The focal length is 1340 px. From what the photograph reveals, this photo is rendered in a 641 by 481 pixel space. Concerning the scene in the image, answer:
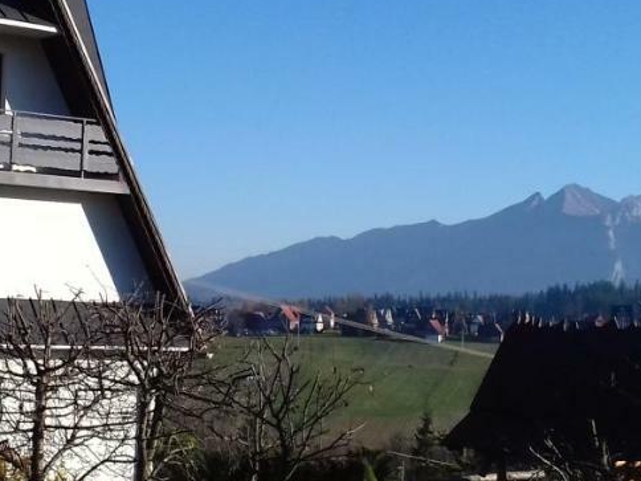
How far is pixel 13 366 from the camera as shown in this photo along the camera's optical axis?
2194 cm

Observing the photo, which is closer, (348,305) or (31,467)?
(31,467)

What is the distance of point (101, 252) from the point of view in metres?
24.1

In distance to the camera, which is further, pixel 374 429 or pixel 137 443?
pixel 374 429

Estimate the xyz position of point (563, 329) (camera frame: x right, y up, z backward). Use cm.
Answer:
(532, -194, -2974)

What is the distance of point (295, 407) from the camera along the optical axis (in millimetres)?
17671

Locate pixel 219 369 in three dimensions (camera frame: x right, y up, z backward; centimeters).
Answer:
(-135, -170, -1777)

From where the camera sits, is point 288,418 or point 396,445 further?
point 396,445

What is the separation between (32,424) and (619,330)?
14.4 meters

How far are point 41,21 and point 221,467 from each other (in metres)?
8.56

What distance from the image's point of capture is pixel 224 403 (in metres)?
16.1

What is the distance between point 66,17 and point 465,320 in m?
31.5

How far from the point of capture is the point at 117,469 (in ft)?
74.9

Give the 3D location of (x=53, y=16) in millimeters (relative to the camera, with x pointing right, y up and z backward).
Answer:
(-4565, 3825, -22621)

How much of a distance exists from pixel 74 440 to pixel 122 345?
161 cm

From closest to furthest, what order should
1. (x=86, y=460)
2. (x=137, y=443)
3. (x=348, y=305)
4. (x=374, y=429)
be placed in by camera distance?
(x=137, y=443)
(x=86, y=460)
(x=374, y=429)
(x=348, y=305)

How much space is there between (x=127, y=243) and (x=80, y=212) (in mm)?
1092

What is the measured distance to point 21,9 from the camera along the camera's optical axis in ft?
73.9

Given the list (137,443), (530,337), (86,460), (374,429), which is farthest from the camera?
(374,429)

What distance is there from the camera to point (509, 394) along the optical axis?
1121 inches

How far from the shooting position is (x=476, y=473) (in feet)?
60.8

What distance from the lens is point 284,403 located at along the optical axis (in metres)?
16.4

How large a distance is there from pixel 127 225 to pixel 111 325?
7271mm
